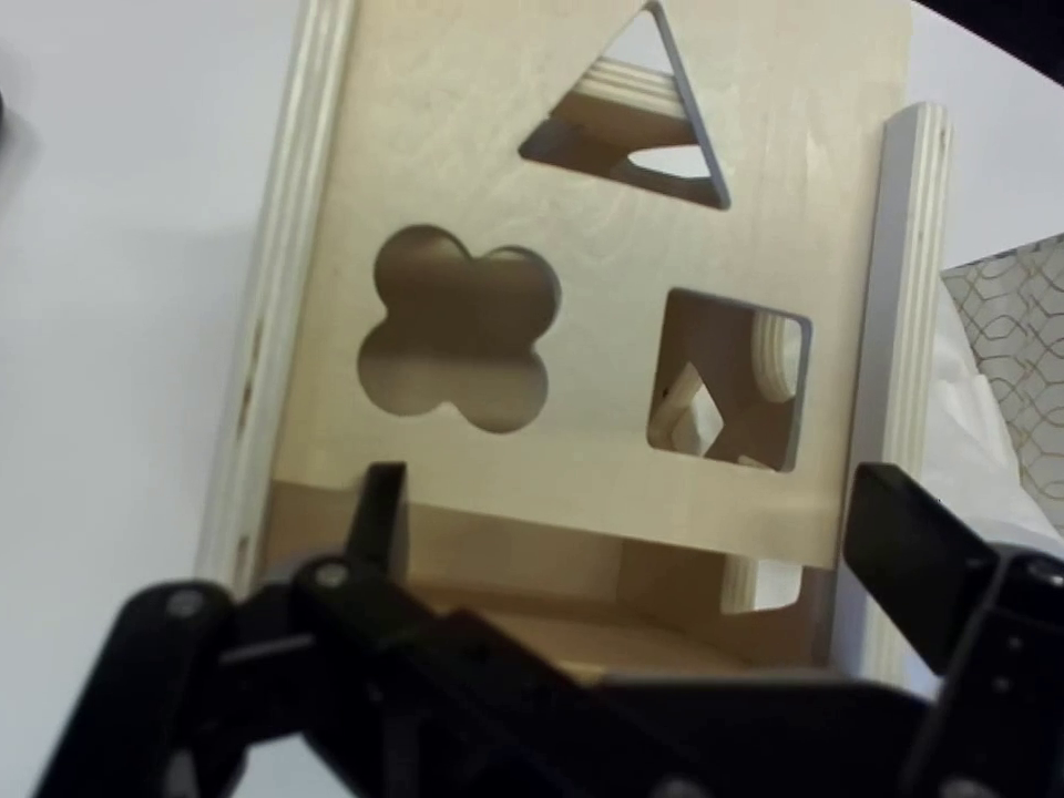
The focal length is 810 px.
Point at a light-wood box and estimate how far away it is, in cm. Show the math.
Location: (519, 502)
Endpoints: (249, 291), (928, 357)
Apparent span = √((928 − 249)² + (357 − 291)²) = 682 px
True span ≈ 13.9 cm
Distance = focal length × true span / apparent span = 810 × 13.9 / 682 = 16.5 cm
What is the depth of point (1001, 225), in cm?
34.1
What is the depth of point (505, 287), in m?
0.166
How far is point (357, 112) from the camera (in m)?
0.157
